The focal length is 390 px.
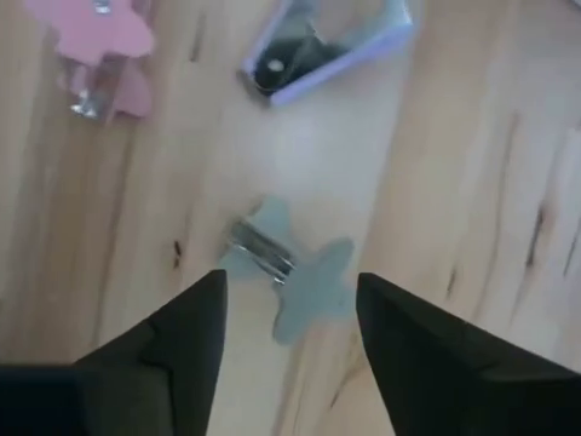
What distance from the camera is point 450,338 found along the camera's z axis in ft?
0.229

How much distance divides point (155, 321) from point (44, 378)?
3.9 centimetres

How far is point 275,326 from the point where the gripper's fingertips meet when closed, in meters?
0.057

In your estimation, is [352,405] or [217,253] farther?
[352,405]

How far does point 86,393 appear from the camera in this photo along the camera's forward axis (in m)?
0.034

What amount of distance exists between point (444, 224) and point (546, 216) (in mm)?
50

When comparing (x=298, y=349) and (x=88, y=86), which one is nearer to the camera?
(x=88, y=86)

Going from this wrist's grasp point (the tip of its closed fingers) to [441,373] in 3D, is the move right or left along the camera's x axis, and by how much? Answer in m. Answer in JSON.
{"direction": "right", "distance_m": 0.024}

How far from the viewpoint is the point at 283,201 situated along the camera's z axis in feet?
0.508

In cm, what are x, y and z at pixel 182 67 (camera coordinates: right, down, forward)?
(-3.9, -5.4, 13.9)

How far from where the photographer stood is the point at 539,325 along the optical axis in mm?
194

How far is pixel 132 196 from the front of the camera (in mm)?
140

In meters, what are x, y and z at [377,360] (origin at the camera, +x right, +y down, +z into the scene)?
(0.020, 0.033, 0.092)

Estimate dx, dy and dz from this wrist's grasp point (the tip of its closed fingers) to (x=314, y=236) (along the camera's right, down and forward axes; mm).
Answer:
(8, -12, 51)

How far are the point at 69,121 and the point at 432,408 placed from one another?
13.6 centimetres

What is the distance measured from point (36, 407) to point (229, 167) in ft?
0.392

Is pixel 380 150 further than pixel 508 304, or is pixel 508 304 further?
pixel 508 304

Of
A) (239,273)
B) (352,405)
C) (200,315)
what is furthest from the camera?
(352,405)

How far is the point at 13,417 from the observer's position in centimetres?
3.4

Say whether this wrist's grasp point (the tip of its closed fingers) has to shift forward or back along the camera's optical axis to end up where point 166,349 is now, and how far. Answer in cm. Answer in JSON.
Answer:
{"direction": "back", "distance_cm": 4.6}

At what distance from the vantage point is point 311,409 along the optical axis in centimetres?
17.0

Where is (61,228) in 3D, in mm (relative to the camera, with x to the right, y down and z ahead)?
(-82, 4, 135)

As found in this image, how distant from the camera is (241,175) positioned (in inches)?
5.88

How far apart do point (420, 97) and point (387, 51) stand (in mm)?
22

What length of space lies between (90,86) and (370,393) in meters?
0.167

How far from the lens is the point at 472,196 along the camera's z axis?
0.175 metres

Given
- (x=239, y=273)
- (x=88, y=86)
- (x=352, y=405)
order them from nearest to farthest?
(x=88, y=86), (x=239, y=273), (x=352, y=405)
